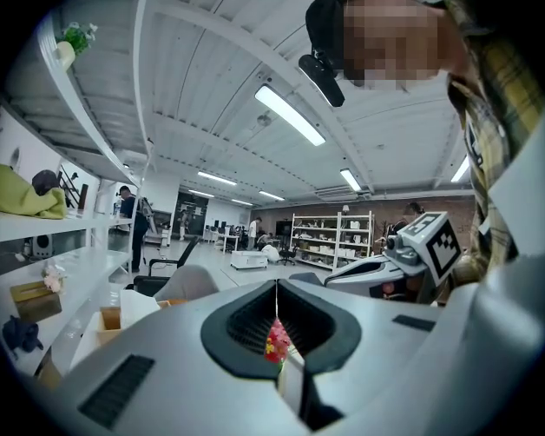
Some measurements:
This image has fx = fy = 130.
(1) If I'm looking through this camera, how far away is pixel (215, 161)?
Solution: About 138.6 inches.
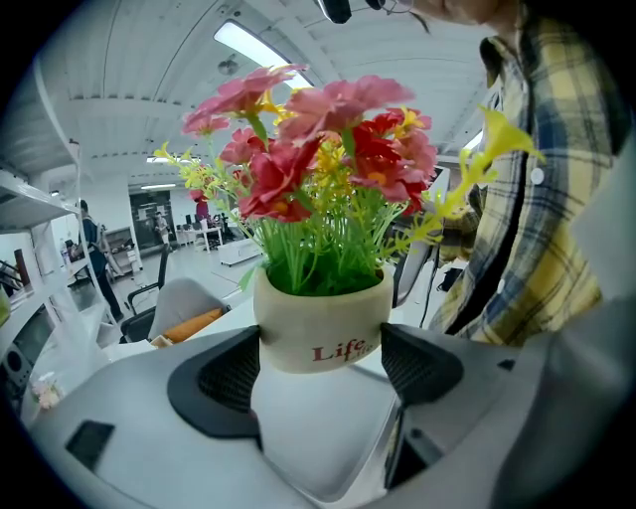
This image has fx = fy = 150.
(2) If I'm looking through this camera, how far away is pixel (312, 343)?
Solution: About 4.6 inches.
